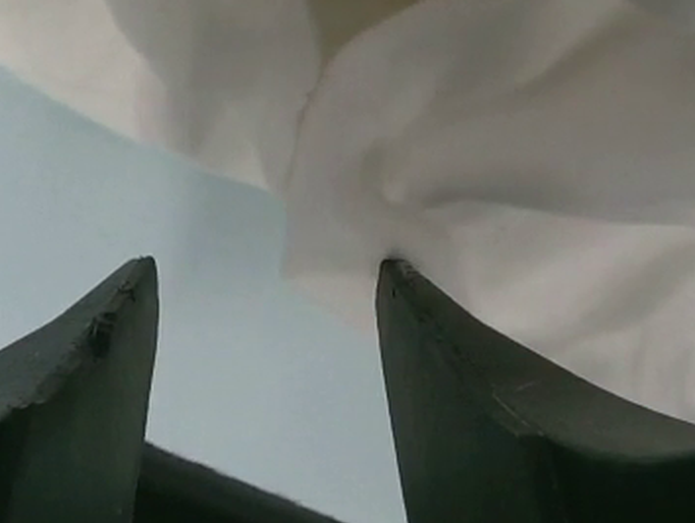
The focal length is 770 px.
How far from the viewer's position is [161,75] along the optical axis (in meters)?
0.144

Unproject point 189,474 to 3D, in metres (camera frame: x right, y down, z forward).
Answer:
(-0.049, 0.065, 0.238)

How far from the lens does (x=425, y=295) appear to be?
12.4 centimetres

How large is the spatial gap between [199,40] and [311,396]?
11.6 cm

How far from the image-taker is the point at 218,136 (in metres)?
0.152

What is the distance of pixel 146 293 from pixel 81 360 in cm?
3.9

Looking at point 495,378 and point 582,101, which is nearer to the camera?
point 495,378

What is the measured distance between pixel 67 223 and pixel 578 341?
0.126m

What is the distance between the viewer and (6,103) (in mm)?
177

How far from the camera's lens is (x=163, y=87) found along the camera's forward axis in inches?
5.78

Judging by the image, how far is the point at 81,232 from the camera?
0.196 metres

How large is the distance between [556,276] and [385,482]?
0.104 meters

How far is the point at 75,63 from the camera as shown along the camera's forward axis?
0.149 m

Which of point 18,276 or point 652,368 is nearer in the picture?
point 652,368

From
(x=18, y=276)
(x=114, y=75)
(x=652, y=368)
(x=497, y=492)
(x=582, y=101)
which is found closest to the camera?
(x=497, y=492)

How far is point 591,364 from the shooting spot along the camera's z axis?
17.0 cm

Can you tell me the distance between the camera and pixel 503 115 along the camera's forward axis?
0.432ft

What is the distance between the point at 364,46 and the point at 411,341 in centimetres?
5.0

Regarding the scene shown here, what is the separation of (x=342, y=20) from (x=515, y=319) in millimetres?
71

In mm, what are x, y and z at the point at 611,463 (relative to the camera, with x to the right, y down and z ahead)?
(16, 12, 50)

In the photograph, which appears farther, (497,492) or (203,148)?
(203,148)

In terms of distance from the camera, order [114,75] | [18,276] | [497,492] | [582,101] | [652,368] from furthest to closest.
[18,276], [652,368], [114,75], [582,101], [497,492]

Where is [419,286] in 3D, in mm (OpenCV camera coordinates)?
(12, 4, 130)
